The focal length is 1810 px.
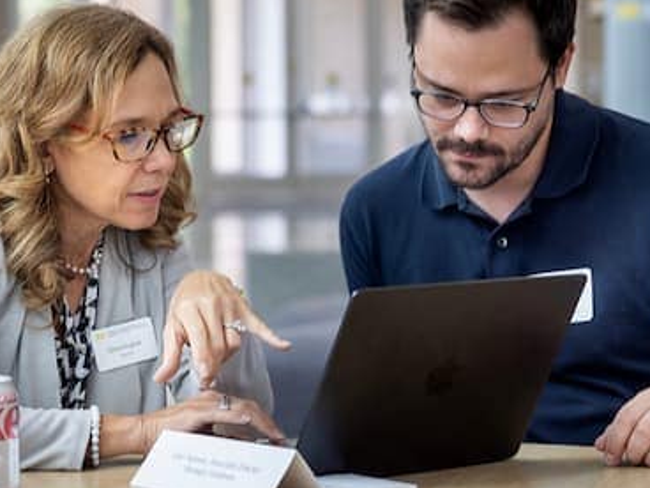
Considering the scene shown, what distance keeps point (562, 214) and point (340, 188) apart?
20.1m

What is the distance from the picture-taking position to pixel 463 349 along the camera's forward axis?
224 cm

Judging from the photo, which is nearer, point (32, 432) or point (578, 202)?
point (32, 432)

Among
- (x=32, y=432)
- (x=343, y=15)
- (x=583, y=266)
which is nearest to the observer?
(x=32, y=432)

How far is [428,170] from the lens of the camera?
301 cm

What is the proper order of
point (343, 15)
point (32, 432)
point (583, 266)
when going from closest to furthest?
point (32, 432), point (583, 266), point (343, 15)

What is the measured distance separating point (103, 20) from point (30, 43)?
0.38 feet

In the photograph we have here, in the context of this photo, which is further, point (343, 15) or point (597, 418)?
point (343, 15)

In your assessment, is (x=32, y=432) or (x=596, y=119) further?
(x=596, y=119)

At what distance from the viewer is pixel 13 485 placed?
2.11 m

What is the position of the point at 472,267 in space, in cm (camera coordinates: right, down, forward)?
(24, 4, 293)

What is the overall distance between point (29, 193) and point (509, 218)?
755mm

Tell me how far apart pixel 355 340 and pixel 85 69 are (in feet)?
2.64

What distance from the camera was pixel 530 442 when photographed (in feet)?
8.93

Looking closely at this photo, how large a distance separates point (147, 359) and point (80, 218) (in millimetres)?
245

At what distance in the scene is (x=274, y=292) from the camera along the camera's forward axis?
9041 mm

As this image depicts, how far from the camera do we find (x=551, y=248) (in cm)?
285

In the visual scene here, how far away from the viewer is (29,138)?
2726mm

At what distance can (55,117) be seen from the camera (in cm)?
270

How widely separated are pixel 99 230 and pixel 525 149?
679 mm

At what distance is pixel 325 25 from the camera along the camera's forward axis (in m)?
23.2

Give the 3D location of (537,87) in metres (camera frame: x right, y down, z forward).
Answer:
(0.32, -0.24, 2.75)

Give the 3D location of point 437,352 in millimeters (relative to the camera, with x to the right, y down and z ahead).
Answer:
(136, 132, 2209)
